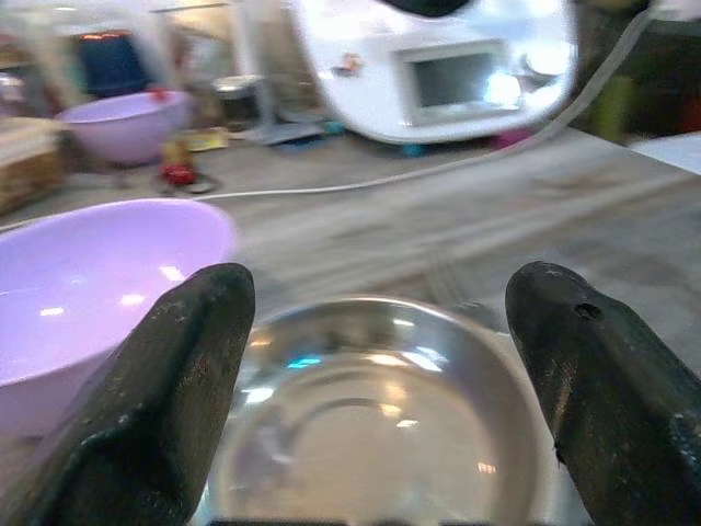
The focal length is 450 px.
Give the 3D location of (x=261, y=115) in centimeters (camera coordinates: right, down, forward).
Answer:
(-12.0, -18.9, 56.9)

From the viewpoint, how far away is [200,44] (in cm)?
56.4

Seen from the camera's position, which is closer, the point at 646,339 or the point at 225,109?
the point at 646,339

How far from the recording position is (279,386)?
198 mm

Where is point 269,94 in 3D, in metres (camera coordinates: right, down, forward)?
(-0.110, -0.219, 0.579)

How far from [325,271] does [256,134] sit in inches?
12.53

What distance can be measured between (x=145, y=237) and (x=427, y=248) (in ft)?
0.582

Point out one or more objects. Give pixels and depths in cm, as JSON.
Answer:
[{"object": "steel bowl", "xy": [378, 412], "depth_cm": 19.0}]

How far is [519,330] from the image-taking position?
3.75 inches

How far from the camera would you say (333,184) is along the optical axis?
1.359ft

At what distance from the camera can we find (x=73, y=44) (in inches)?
21.35

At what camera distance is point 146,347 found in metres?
0.065

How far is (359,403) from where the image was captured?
0.194 m

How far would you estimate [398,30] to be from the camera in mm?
456

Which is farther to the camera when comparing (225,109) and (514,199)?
(225,109)

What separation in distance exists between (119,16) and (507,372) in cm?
63.3

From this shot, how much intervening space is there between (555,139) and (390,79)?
18.5 centimetres

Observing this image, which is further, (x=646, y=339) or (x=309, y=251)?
(x=309, y=251)
